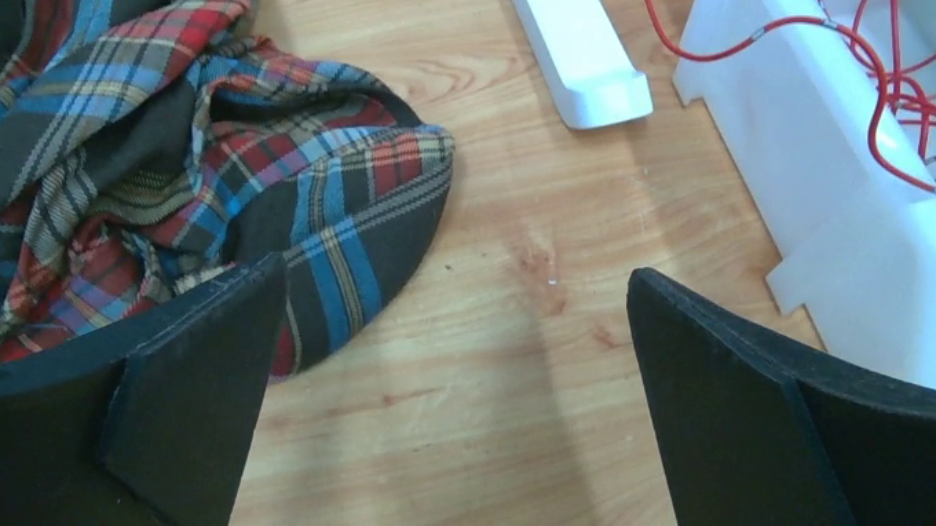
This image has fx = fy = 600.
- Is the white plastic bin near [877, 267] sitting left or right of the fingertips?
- Relative to the gripper, the white plastic bin near [877, 267] is on the right.
